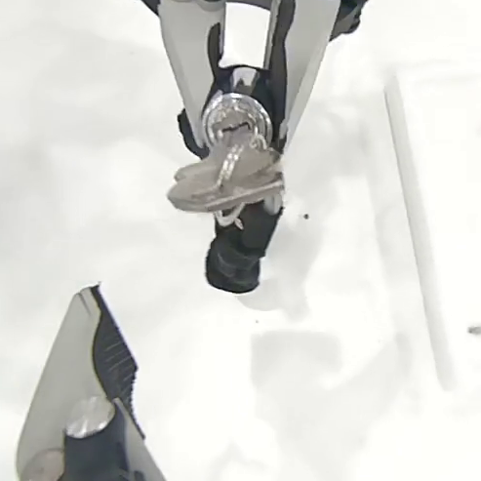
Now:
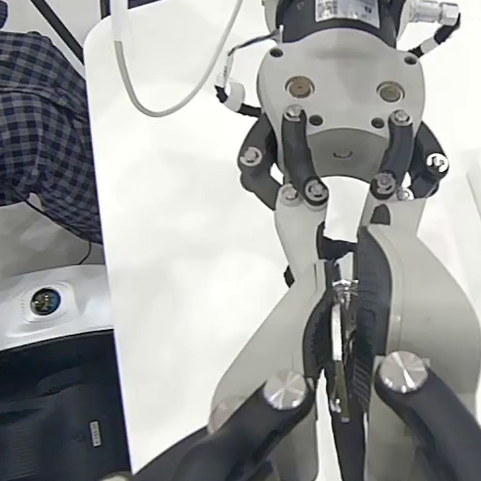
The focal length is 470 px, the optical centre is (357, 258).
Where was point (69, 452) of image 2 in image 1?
out of view
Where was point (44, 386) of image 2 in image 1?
out of view
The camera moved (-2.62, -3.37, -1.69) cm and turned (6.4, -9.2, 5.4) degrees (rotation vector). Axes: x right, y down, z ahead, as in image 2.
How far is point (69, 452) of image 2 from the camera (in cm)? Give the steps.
In image 1: out of view, so can't triangulate
Depth by eye: about 73.8 cm
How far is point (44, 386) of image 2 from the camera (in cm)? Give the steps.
In image 1: out of view, so can't triangulate
Depth by eye: about 76.1 cm
